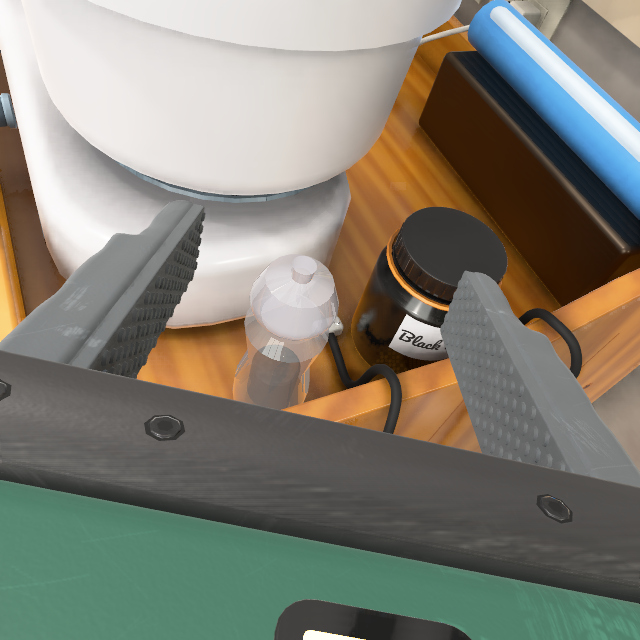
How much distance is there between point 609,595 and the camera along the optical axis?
6.5cm

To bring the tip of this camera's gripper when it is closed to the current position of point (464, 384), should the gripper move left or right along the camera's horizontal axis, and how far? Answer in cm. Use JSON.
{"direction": "right", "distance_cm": 3.8}

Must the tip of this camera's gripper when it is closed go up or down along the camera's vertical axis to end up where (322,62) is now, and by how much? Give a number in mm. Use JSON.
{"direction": "up", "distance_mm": 121}

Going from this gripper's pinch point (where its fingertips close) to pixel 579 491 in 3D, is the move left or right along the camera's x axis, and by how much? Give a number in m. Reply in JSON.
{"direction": "right", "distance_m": 0.033}

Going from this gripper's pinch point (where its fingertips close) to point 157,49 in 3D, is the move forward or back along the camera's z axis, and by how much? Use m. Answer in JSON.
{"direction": "forward", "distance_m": 0.099}

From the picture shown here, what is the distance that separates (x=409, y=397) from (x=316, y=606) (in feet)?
1.066

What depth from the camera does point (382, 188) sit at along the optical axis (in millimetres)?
592

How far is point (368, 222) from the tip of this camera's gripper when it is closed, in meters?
0.382

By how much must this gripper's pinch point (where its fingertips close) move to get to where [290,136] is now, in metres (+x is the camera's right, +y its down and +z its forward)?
(-0.020, -0.093, 0.150)

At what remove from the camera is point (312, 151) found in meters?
0.354

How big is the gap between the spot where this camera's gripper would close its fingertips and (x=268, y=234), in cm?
21.6

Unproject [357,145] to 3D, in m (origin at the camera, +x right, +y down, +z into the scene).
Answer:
(0.025, -0.118, 0.382)

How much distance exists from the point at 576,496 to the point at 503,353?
6.6 cm

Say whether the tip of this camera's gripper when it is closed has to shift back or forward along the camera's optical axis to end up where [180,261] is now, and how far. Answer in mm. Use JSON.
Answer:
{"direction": "back", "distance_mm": 32}

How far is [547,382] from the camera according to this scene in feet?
0.413

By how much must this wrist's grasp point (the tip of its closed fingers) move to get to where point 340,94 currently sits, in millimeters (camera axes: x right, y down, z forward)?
(9, -114, 140)

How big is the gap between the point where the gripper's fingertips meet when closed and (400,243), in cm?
20.6

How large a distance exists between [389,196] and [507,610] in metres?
0.556

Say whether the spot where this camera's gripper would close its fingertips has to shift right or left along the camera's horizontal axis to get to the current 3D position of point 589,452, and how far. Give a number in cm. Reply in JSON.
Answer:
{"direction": "right", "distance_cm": 4.7}

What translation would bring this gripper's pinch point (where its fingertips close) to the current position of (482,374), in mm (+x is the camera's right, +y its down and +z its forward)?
(40, 30, -36)
